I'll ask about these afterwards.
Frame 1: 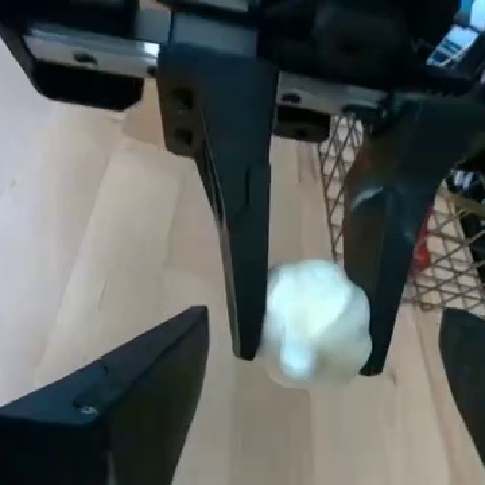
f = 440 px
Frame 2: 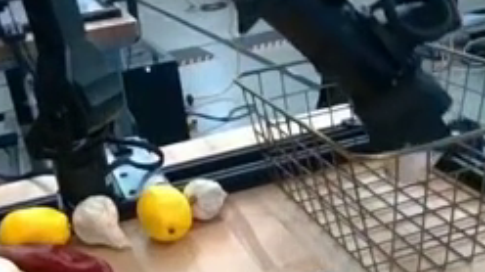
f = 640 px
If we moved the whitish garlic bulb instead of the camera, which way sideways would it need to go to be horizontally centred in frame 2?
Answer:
right
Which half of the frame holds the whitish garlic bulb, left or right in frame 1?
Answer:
right
